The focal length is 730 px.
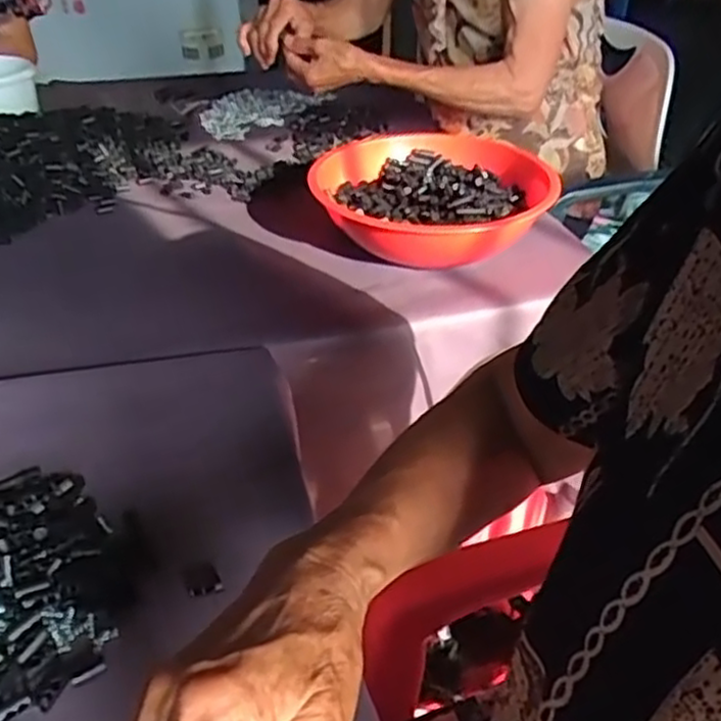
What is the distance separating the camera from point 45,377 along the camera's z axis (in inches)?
22.87

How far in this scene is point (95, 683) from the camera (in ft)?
1.214

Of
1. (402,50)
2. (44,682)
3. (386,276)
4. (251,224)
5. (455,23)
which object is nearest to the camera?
(44,682)

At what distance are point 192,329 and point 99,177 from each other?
1.251 feet

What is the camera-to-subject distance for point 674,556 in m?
0.228

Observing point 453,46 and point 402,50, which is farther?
point 402,50

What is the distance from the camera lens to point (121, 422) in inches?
21.29

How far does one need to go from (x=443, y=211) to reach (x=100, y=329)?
1.120 ft

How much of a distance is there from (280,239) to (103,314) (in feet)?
0.753

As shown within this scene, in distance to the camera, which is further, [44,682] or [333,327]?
[333,327]

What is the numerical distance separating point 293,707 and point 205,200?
2.480 ft

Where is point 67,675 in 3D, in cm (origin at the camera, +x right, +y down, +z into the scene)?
(-14.8, 15.9, 36.9)

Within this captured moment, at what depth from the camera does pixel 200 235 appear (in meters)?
0.826

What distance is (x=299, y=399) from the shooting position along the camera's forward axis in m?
0.665

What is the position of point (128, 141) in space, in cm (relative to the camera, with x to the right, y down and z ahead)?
(-31.3, -29.5, 98.4)

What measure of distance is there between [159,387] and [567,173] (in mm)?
699

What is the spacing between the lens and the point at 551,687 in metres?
0.269

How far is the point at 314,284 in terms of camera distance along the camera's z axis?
73.9 cm

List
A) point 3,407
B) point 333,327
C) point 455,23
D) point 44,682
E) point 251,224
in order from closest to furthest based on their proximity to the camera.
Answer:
point 44,682 < point 3,407 < point 333,327 < point 251,224 < point 455,23

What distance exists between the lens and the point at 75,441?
1.686 ft

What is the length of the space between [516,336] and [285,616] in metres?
0.501

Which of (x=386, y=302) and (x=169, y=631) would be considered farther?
(x=386, y=302)

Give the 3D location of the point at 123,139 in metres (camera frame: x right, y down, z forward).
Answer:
(-0.320, -0.298, 0.983)
